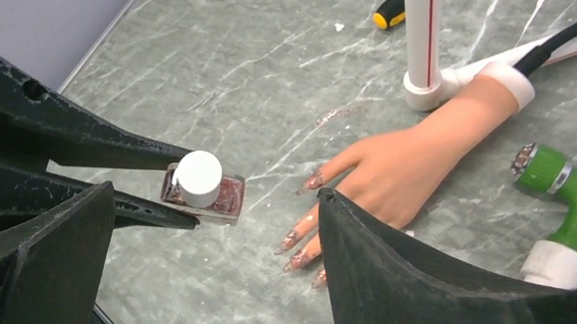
Q1. Mirror the photo across its vertical centre line. From the green tap fitting, which way is the white cap located at (197, 176) now, left or right?
a: right
b: left
A1. a

Q2. Which half of the frame is the better place to drop a tool that must not touch the white cap located at (197, 176), right or left?
a: right
b: left
A2. a

Q3. Swiping the green tap fitting away from the gripper: left or right, from the camera's view?
a: right
b: left
A3. a

Q4. If the gripper traveled in a straight line from the camera to each object, which trip would be shorter, the white cap located at (197, 176) or the green tap fitting?
a: the white cap
b: the green tap fitting
A4. a

